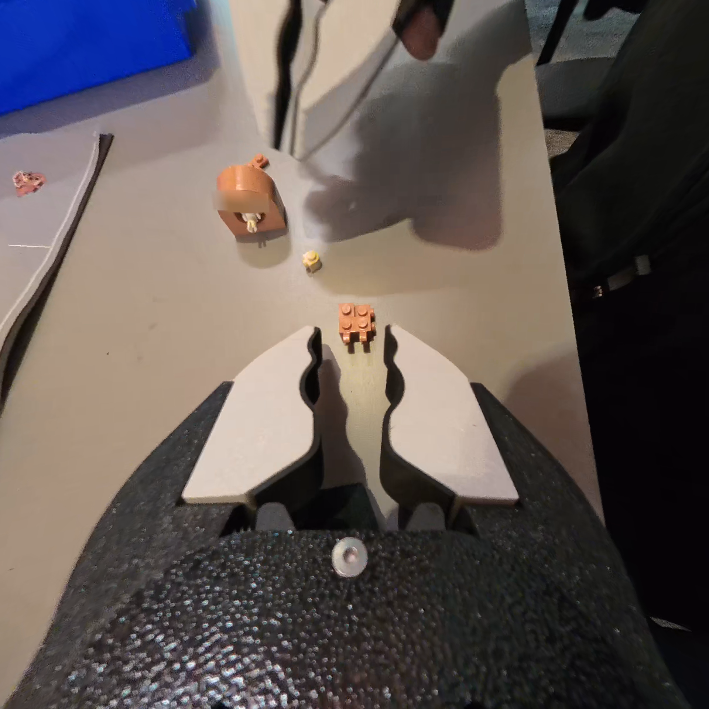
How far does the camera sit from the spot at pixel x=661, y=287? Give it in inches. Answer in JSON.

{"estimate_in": 5.1}

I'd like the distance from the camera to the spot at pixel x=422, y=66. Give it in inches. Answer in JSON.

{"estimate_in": 8.0}

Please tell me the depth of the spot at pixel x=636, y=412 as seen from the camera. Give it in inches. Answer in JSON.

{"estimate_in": 5.1}

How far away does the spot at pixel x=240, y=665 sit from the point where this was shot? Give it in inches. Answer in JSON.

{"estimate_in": 1.5}

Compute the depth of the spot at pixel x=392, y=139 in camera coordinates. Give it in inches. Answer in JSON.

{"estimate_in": 7.4}

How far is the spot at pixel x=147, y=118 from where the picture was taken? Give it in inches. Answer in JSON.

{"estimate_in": 8.5}

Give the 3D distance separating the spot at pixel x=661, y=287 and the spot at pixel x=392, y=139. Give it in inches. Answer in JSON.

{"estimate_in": 6.5}

